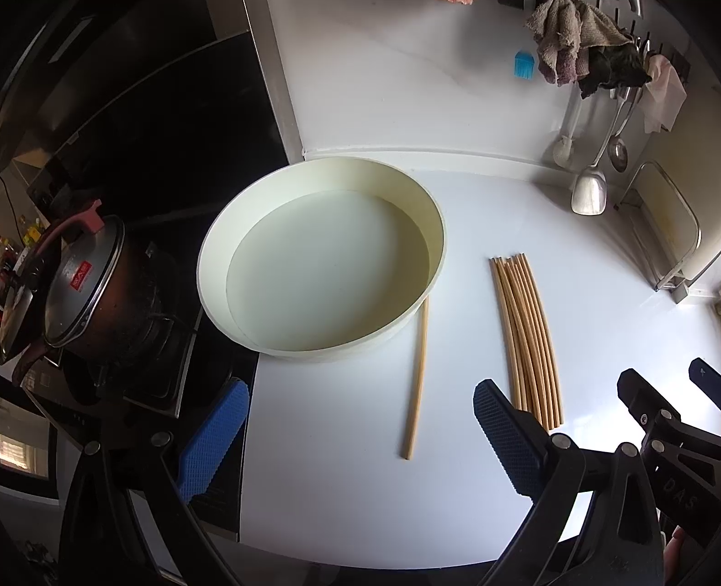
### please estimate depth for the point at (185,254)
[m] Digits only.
0.405

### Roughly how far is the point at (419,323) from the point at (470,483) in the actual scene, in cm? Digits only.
19.0

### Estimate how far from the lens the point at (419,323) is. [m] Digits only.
0.316

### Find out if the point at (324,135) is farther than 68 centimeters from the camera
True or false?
false

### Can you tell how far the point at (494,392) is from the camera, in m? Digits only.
0.091

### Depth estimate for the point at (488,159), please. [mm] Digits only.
422

